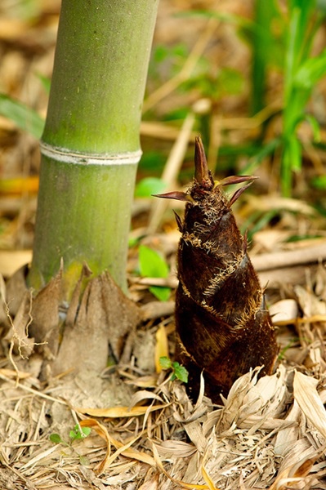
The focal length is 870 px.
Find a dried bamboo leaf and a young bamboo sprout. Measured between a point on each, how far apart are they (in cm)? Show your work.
Dried bamboo leaf: at (120, 411), depth ~ 81.5 cm
Young bamboo sprout: at (217, 288), depth ~ 74.1 cm
Offset in the image plane ~ 14.7 cm
Depth offset = 81.5 - 74.1 = 7.4 cm
Total distance = sqrt(offset in the image plane**2 + depth offset**2) = sqrt(14.7**2 + 7.4**2) = 16.5 cm
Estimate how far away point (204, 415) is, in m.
0.793
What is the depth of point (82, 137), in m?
0.779
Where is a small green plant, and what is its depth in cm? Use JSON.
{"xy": [154, 270], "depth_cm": 93.9}
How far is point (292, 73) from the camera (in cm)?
114.8
